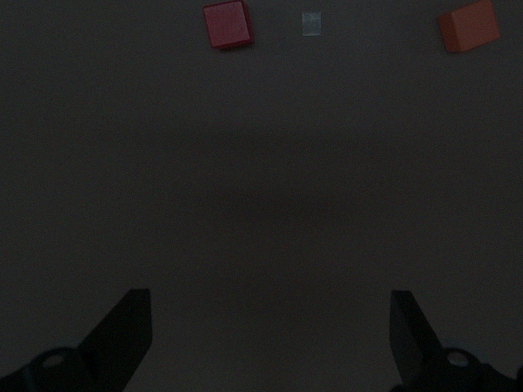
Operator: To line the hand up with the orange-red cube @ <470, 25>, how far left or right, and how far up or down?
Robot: right: 21.6 centimeters; up: 17.8 centimeters
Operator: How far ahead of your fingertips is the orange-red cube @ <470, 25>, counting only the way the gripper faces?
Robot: 33.8 centimeters
